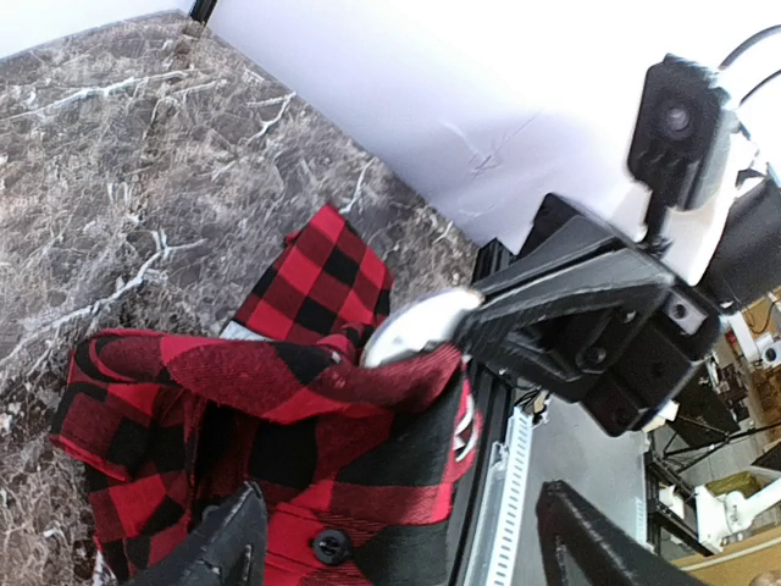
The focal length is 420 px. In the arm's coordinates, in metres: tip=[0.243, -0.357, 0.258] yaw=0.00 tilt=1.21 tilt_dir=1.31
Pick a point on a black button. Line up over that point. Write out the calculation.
Black button: at (331, 545)
Going straight down, the gripper lands at: (328, 528)
Error right in the picture: about 0.003 m
Error up in the picture: about -0.004 m
Picture right, in the arm's axes = (cos(yaw), sin(yaw)) = (cos(0.00), sin(0.00)) = (1.000, 0.000)
Picture up, in the arm's axes = (-sin(yaw), cos(yaw)) = (0.000, 1.000)
Move = error right * picture right + error up * picture up = 0.003 * (1.000, 0.000) + (-0.004) * (0.000, 1.000) = (0.003, -0.004) m
Goal = tip + move = (0.243, -0.357) + (0.003, -0.004) = (0.246, -0.361) m
Length of the move = sqrt(0.003^2 + (-0.004)^2) = 0.005 m
Already lined up (within 0.02 m)? 0.005 < 0.02, so yes
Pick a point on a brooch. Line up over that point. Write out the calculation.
Brooch: at (414, 331)
Going straight down, the gripper lands at: (328, 528)
Error right in the picture: about -0.003 m
Error up in the picture: about 0.046 m
Picture right, in the arm's axes = (cos(yaw), sin(yaw)) = (cos(0.00), sin(0.00)) = (1.000, 0.000)
Picture up, in the arm's axes = (-sin(yaw), cos(yaw)) = (0.000, 1.000)
Move = error right * picture right + error up * picture up = -0.003 * (1.000, 0.000) + 0.046 * (0.000, 1.000) = (-0.003, 0.046) m
Goal = tip + move = (0.243, -0.357) + (-0.003, 0.046) = (0.240, -0.311) m
Length of the move = sqrt((-0.003)^2 + 0.046^2) = 0.046 m
Already lined up (within 0.02 m)? 0.046 >= 0.02, so no
